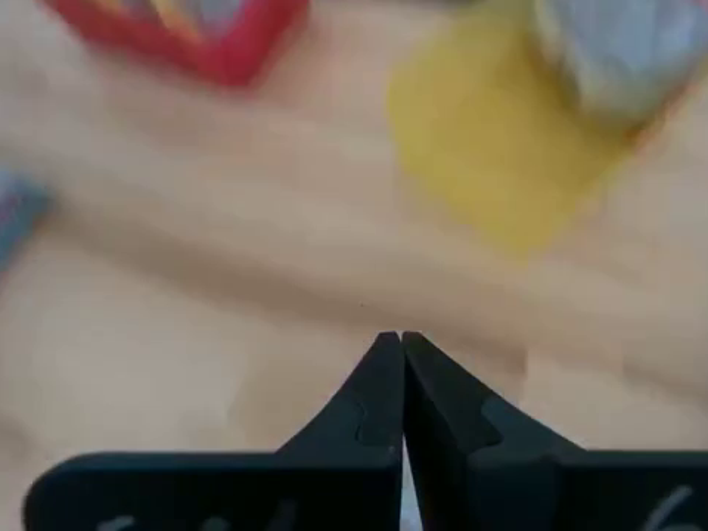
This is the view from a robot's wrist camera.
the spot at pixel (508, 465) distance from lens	2.1 inches
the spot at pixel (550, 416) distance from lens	10.1 inches
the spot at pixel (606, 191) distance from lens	11.8 inches
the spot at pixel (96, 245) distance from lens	12.8 inches
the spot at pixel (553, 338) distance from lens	10.7 inches
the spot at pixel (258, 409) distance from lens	10.9 inches
